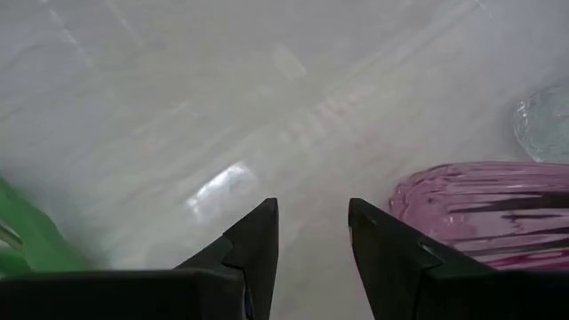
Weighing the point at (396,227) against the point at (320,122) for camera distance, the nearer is the point at (396,227).
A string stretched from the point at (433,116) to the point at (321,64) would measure 100 mm.
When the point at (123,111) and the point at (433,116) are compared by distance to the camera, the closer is the point at (123,111).
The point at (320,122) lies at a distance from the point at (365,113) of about 38 mm.
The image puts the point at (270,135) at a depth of 201 mm.
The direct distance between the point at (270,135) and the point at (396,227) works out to 134 mm.
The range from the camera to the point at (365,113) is 222 mm.
